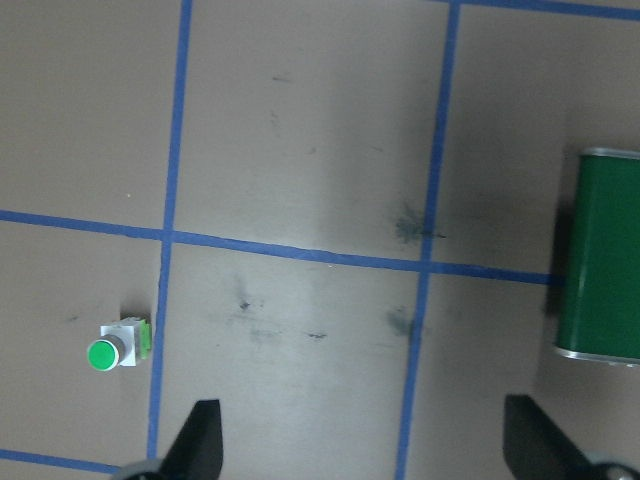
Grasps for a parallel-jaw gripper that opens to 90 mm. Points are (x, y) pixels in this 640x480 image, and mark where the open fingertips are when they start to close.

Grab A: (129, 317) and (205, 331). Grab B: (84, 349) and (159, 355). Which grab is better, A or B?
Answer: B

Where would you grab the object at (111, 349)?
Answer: [[82, 343], [158, 346]]

